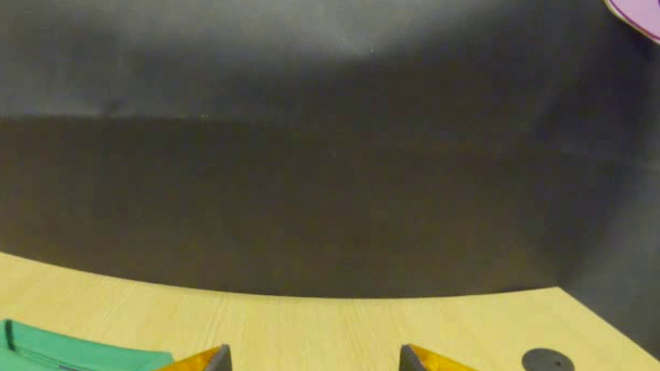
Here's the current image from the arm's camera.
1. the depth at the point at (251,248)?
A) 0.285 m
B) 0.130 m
A)
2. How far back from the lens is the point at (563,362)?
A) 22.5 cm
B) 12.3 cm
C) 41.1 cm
A)
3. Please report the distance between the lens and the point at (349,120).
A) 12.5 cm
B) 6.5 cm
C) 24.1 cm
C)
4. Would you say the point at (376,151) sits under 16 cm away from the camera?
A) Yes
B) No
B)
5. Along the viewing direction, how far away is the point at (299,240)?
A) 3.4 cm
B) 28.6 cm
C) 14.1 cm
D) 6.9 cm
B)
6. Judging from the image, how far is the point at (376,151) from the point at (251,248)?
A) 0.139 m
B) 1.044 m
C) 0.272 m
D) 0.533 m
A)
